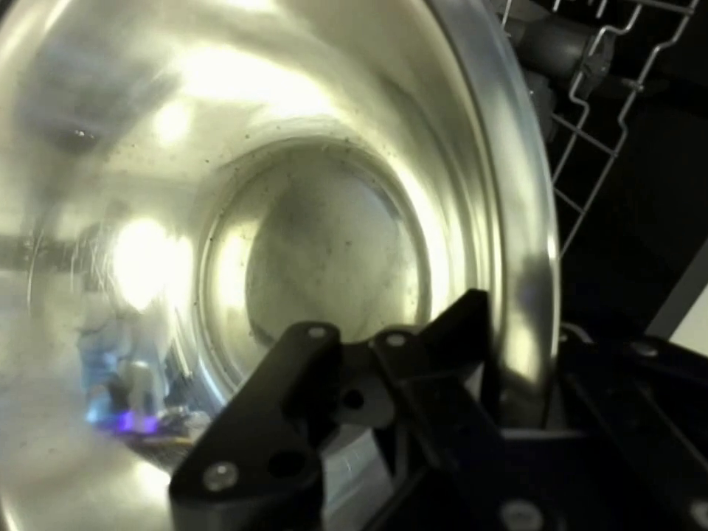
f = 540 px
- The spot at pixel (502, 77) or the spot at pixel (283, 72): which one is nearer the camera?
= spot at pixel (502, 77)
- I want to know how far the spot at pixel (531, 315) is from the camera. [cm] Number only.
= 10.5
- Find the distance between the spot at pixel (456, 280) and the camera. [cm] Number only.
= 17.7
